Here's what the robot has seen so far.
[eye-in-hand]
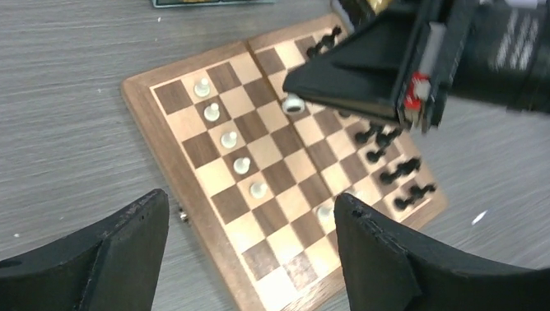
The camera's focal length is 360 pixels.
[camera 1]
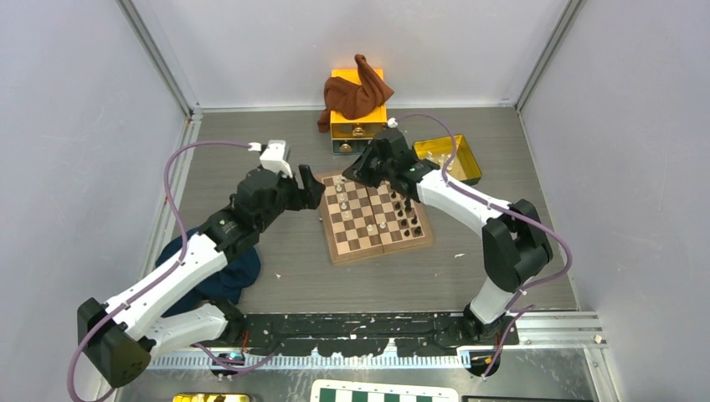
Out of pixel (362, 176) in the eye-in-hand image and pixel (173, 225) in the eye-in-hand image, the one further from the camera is pixel (362, 176) in the eye-in-hand image.
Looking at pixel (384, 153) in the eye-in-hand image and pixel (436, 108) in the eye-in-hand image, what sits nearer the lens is pixel (436, 108) in the eye-in-hand image.
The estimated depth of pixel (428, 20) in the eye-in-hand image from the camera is 20.0 centimeters.
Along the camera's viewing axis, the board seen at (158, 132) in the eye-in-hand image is 34.1 centimeters out.
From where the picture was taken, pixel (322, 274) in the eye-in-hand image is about 36.1 centimeters away.
